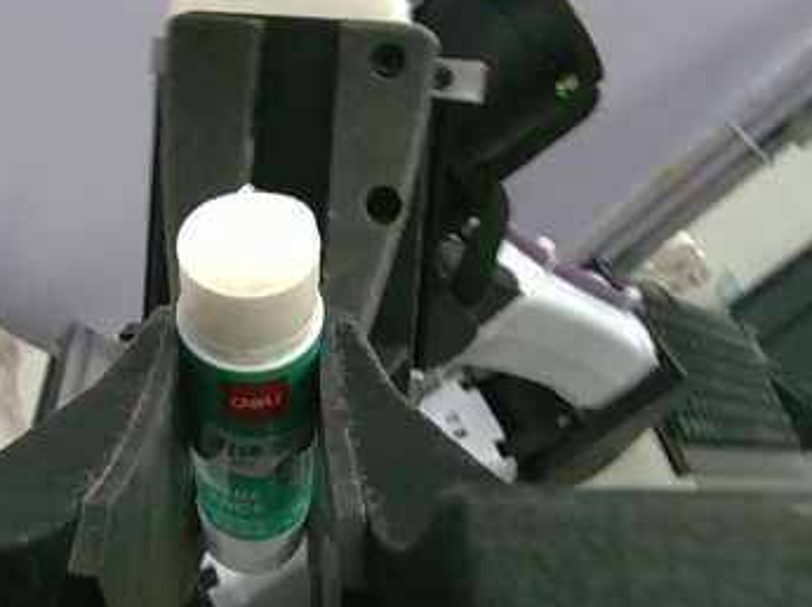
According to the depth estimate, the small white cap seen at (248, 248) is eleven centimetres from the camera.
